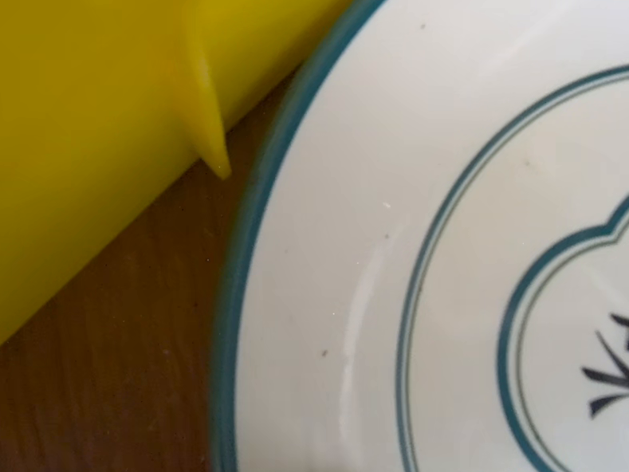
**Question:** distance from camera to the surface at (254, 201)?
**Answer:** Approx. 10.2cm

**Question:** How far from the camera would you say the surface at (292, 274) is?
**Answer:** Approx. 10.5cm

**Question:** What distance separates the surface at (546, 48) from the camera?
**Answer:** Approx. 11.6cm

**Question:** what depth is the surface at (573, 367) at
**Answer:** Approx. 11.7cm

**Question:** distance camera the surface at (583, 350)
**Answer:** Approx. 11.8cm

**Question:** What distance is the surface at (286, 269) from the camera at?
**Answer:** Approx. 10.5cm

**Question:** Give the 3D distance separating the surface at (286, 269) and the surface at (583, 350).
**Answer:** Approx. 6.8cm

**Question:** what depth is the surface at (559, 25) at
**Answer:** Approx. 11.5cm

